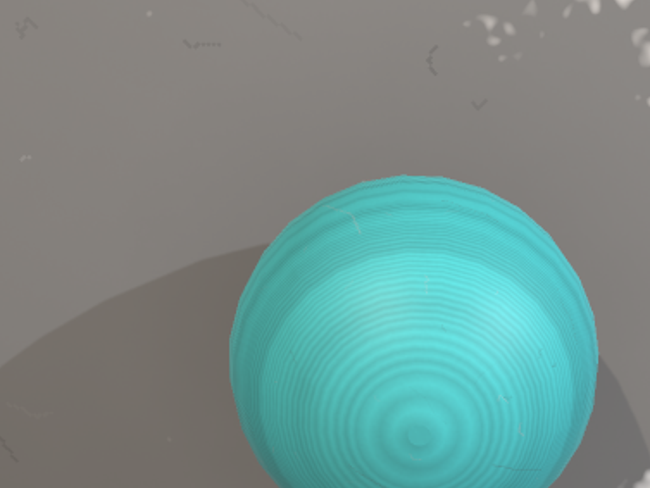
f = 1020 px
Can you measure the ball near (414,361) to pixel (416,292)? about 1.1 cm
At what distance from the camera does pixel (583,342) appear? about 16.8 cm
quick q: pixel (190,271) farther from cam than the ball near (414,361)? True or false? true
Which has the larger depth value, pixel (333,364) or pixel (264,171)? pixel (264,171)
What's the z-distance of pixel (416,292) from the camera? about 15.7 cm
